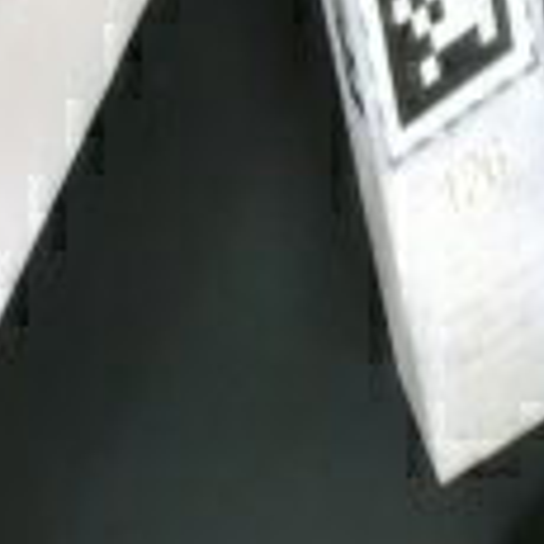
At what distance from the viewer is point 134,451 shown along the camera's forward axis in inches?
6.72

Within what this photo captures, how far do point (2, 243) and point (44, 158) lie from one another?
12mm

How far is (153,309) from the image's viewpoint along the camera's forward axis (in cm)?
16.5

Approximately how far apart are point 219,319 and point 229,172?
0.019m

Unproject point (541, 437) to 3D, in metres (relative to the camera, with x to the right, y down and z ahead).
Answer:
(0.062, 0.022, 0.182)

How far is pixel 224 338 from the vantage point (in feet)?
0.551

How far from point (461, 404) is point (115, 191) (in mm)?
74

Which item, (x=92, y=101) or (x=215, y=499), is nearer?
(x=92, y=101)

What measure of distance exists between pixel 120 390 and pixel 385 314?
6.1 centimetres

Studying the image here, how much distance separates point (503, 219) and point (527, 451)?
57 mm

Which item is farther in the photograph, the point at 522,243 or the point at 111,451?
the point at 111,451

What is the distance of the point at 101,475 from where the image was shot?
0.560 feet

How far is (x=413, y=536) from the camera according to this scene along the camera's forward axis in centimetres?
18.3

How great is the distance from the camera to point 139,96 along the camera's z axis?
0.511 feet

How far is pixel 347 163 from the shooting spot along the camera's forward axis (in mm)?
164

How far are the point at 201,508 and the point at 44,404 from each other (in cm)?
3.9

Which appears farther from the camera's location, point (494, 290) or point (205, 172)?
point (205, 172)

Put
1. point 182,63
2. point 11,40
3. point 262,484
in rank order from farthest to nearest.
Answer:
point 262,484 > point 182,63 > point 11,40

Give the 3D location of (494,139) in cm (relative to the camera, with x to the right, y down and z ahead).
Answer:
(3.8, -1.3, 13.4)

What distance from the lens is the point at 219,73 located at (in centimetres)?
15.7

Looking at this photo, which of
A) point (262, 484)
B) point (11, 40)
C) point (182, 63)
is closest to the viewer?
point (11, 40)

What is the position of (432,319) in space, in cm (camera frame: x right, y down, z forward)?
(2.9, 0.5, 13.9)

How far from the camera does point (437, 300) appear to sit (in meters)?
0.138
